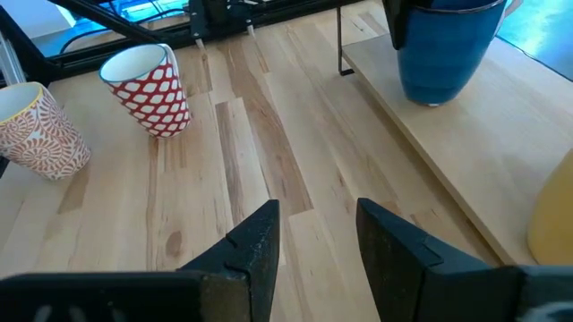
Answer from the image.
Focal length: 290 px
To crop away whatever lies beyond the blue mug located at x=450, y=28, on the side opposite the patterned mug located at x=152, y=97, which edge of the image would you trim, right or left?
right

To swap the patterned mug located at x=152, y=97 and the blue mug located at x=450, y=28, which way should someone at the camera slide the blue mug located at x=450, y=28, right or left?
left

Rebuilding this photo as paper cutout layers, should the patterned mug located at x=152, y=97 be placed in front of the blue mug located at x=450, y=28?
no

